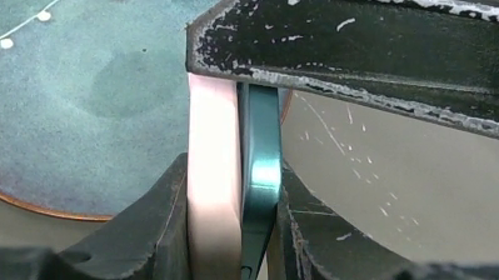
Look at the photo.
Prompt: the teal phone @ (260,165) less than 3.7 in from the end effector fingertips
Reply YES or NO.
Response: YES

